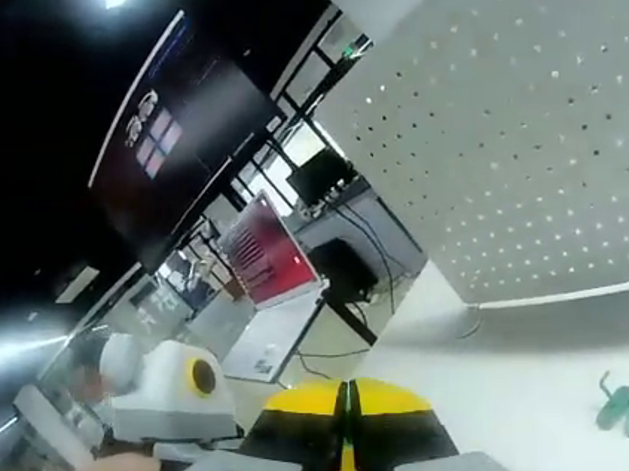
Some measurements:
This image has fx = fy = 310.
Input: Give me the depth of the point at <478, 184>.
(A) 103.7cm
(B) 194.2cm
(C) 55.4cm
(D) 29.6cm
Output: (D)
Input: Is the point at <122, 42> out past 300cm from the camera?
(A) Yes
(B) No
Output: (B)
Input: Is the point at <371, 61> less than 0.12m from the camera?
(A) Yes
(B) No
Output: (B)
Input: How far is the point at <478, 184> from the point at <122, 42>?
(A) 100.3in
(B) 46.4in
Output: (A)
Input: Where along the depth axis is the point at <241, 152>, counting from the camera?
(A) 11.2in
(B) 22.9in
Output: (B)
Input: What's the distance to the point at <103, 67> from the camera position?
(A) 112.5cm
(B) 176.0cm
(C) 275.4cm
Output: (B)
